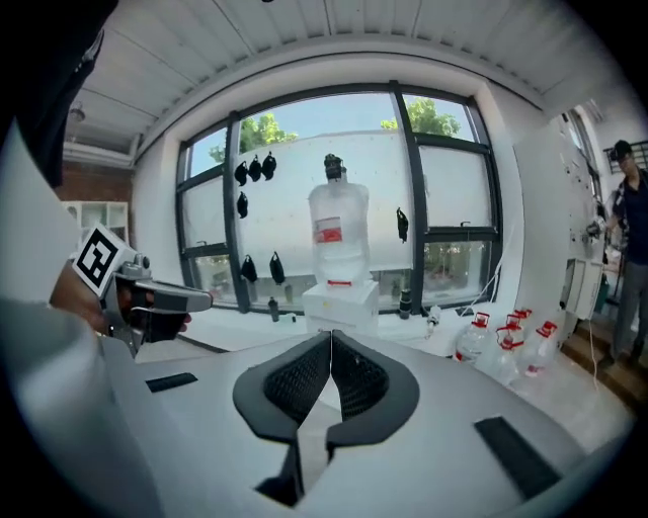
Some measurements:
Operator: How far from the camera would you say pixel column 311, row 116 is?
Robot: 115 centimetres.
Operator: How far off is pixel column 365, row 258 from whoever took this picture?
Robot: 66 centimetres.
Operator: Please determine how far apart pixel column 311, row 116 and pixel column 220, row 261 are.
Robot: 176 centimetres.
